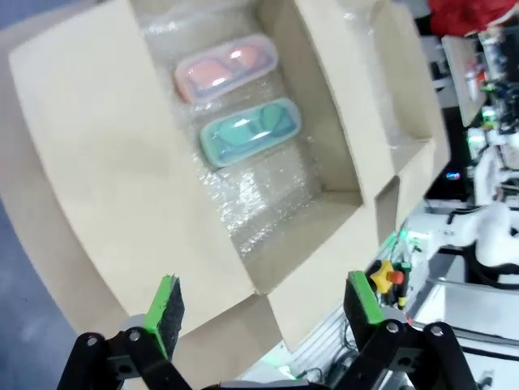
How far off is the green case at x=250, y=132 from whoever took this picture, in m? about 0.387m
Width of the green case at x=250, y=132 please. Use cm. about 6.1cm
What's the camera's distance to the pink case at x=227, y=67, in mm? about 383mm
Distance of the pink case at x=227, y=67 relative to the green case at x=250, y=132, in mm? about 101mm
